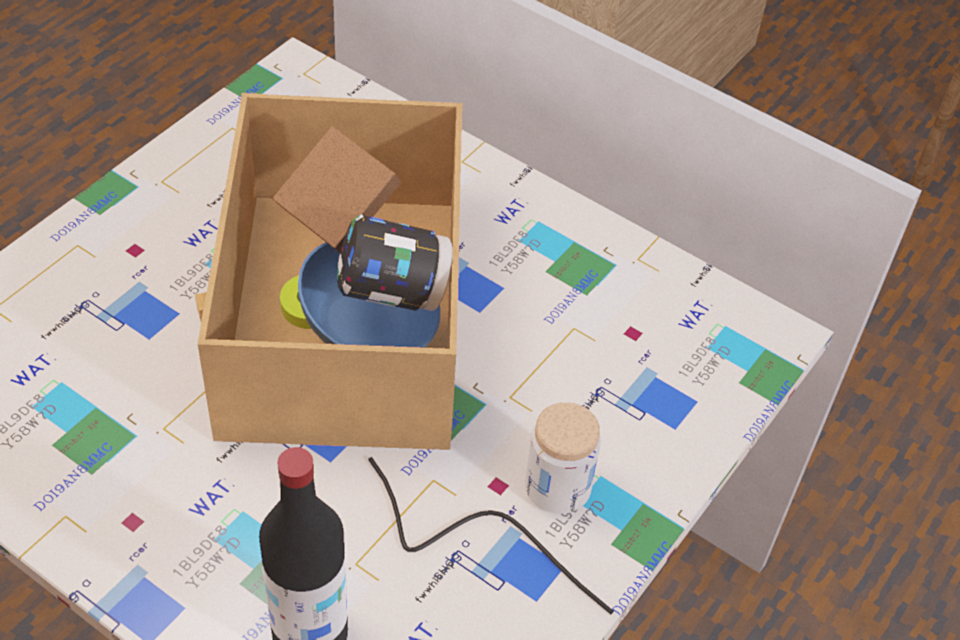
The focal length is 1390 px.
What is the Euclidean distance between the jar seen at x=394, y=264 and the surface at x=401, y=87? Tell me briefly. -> About 2 feet.
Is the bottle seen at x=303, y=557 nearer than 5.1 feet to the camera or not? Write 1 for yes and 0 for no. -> 1
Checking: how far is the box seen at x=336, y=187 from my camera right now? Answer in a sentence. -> It's roughly 5 feet from the lens.
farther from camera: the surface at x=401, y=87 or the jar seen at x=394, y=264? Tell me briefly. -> The surface at x=401, y=87.
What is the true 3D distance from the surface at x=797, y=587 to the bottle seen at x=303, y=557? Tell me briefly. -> Roughly 4 feet.
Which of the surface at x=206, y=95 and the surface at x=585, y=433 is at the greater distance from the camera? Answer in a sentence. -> The surface at x=206, y=95 is the farther one.
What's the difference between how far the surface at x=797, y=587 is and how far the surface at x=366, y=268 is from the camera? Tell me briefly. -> Around 3 feet deeper.
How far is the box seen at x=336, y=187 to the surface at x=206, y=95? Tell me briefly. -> Close to 5 feet.
